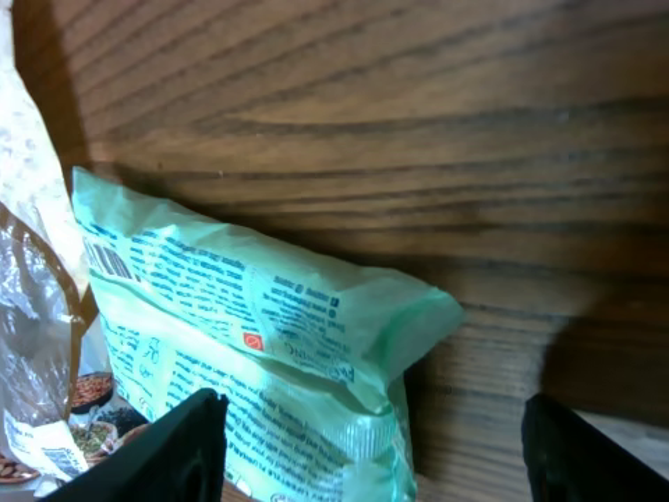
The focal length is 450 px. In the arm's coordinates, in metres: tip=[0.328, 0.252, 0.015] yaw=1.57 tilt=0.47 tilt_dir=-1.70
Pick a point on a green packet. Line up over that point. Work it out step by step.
Green packet: pixel (243, 315)
Going straight down, the gripper lands at: (385, 415)
Error right in the picture ≈ -0.036 m
Error up in the picture ≈ 0.015 m
Picture right, in the arm's axes = (cos(yaw), sin(yaw)) = (cos(1.57), sin(1.57)) = (0.001, 1.000)
Picture up, in the arm's axes = (-sin(yaw), cos(yaw)) = (-1.000, 0.001)
Move = error right × picture right + error up × picture up = -0.036 × (0.001, 1.000) + 0.015 × (-1.000, 0.001) = (-0.015, -0.036) m
Goal = tip + move = (0.328, 0.252) + (-0.015, -0.036) = (0.313, 0.216) m
Distance to move = √((-0.015)² + (-0.036)²) = 0.039 m
Lined up to begin with (within 0.02 m)? 0.039 ≥ 0.02, so no
